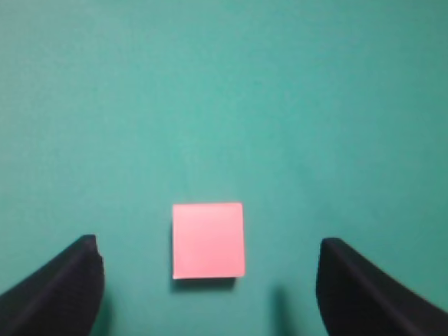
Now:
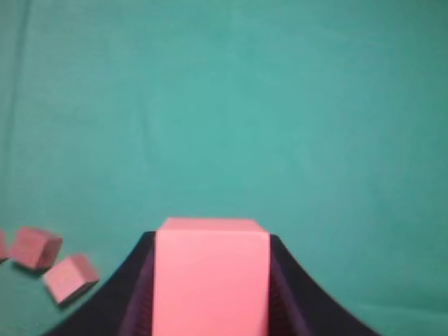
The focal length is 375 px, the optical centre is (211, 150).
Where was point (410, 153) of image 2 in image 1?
[361, 106]
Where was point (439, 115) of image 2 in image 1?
[399, 37]
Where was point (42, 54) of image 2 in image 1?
out of view
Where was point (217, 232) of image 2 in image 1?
moved
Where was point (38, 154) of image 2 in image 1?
out of view
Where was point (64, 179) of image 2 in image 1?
out of view
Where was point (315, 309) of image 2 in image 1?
on the gripper
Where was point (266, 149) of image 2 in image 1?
[122, 127]
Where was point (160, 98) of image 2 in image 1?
out of view
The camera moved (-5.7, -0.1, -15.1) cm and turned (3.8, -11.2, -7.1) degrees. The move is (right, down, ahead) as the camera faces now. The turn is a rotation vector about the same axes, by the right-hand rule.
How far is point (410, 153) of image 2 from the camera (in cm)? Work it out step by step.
In image 1: (361, 106)
Lens distortion: small
With the camera's turn undone = (361, 106) rotated by (-3.8, 11.2, 7.1) degrees = (457, 153)
Disparity in x = 457 - 410 = 47 px
Pixels from centre = 457 - 211 = 246 px
Depth = (focal length * move right - pixels from centre * move ahead) / disparity = (375 * (-5.7) - 246 * (-15.1)) / 47 = (-2137.5 - (-3714.6)) / 47 = 1577.1 / 47 = 33.6 cm
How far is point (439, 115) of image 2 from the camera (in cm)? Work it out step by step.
In image 1: (399, 37)
Lens distortion: small
With the camera's turn undone = (399, 37) rotated by (-3.8, 11.2, 7.1) degrees = (511, 82)
Disparity in x = 511 - 439 = 72 px
Pixels from centre = 511 - 211 = 300 px
Depth = (focal length * move right - pixels from centre * move ahead) / disparity = (375 * (-5.7) - 300 * (-15.1)) / 72 = (-2137.5 - (-4530)) / 72 = 2392.5 / 72 = 33.2 cm
